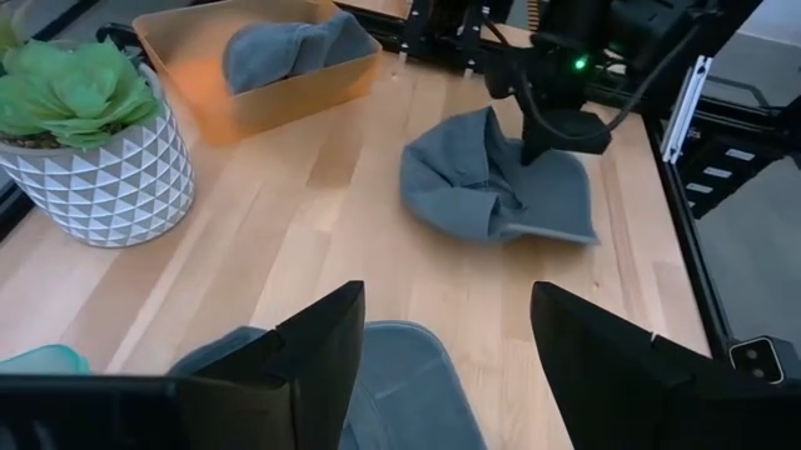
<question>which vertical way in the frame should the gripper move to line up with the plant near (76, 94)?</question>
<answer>up</answer>
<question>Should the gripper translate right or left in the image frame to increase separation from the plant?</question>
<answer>right</answer>
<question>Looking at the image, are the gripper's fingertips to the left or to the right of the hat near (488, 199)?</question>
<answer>left</answer>
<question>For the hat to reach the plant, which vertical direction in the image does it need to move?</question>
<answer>up</answer>
